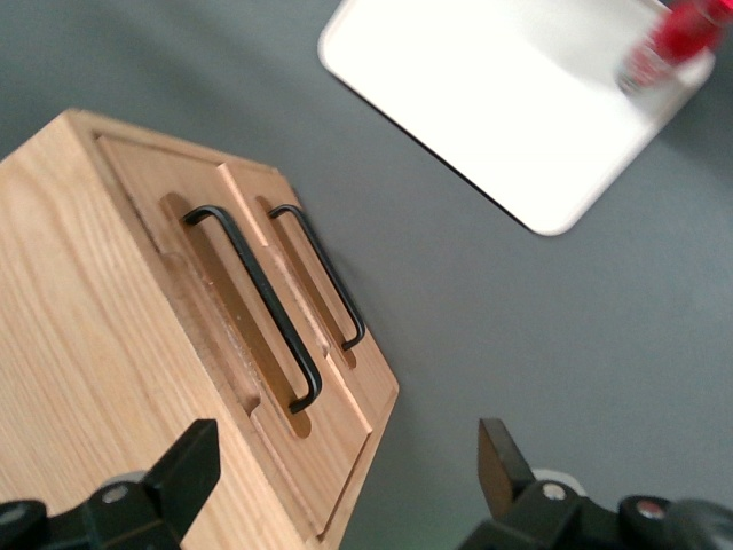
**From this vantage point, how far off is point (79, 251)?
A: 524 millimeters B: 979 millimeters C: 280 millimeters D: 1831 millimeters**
C

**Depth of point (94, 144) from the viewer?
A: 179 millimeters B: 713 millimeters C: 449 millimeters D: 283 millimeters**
D

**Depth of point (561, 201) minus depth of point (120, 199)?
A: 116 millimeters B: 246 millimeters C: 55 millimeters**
B

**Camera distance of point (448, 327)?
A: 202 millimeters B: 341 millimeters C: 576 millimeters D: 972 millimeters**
C

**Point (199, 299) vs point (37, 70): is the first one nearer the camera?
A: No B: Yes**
B

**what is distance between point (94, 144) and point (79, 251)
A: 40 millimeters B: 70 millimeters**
B

